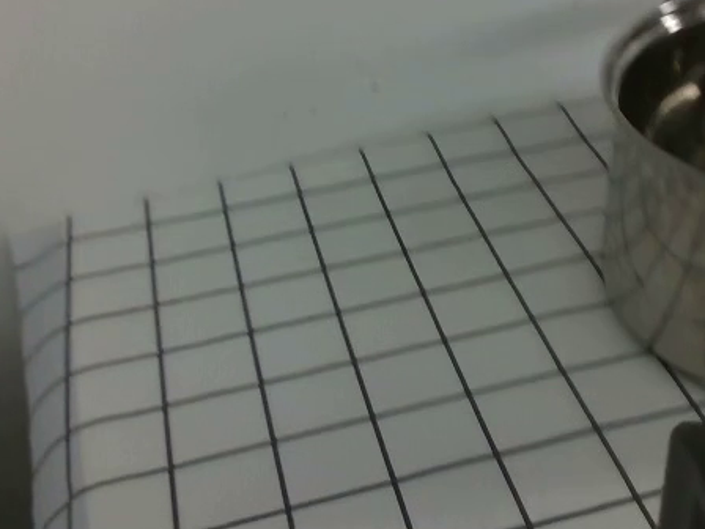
Estimate the distance from the camera to the spot at pixel (513,254). Answer in cm. -> The spot at pixel (513,254) has a depth from the camera of 55.0 cm.
Is the spot at pixel (60,525) further away from the camera than the spot at pixel (376,290)? (Y/N) -> N.
Distance of the spot at pixel (262,48) from the lens (cm)? -> The range from the camera to the spot at pixel (262,48) is 60.6 cm.
In this image, which is closer: the spot at pixel (137,452) or the spot at pixel (230,10)? -> When the spot at pixel (137,452) and the spot at pixel (230,10) are compared by distance to the camera, the closer is the spot at pixel (137,452).
